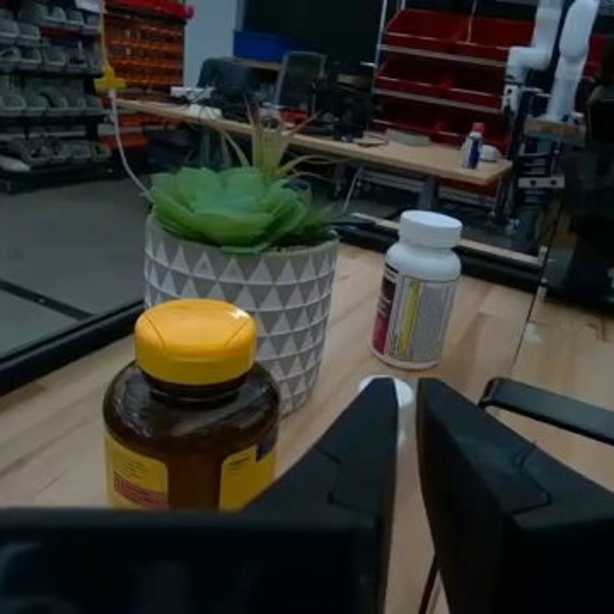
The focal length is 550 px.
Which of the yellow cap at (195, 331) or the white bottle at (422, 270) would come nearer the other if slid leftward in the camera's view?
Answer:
The white bottle.
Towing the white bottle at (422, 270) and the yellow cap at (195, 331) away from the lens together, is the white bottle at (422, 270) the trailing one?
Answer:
No.
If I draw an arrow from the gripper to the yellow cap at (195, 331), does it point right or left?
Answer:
Left.
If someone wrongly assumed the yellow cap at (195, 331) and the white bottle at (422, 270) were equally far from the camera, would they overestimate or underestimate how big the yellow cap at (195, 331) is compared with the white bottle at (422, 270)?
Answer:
Overestimate.
